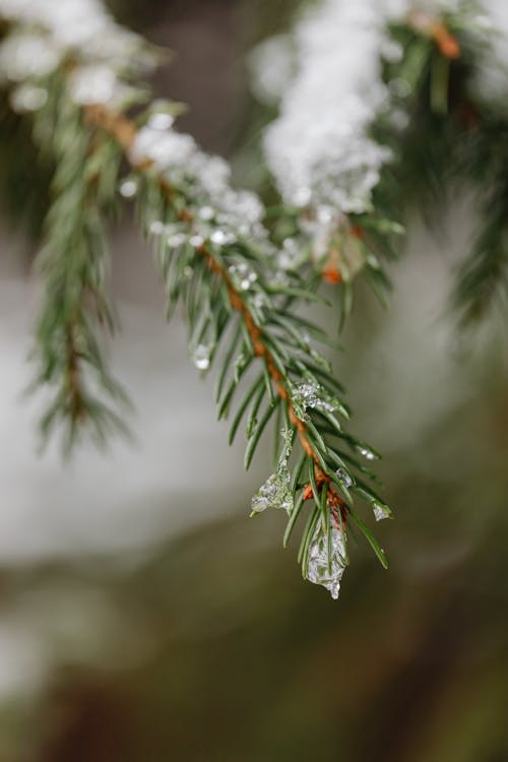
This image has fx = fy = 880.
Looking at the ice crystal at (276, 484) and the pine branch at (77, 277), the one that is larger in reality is the pine branch.
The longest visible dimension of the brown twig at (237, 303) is 97 millimetres.
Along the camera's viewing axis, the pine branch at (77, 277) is 202 millimetres out.
